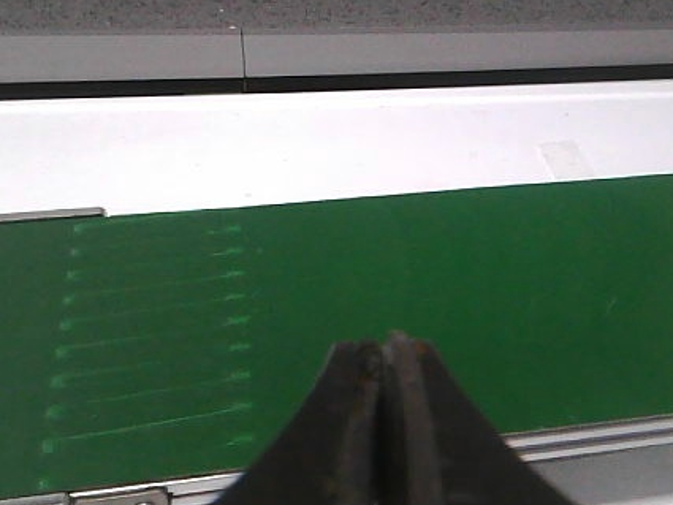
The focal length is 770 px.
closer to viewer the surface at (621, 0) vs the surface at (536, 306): The surface at (536, 306).
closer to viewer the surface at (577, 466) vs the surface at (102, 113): The surface at (577, 466).
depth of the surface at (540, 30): 57.9 cm.
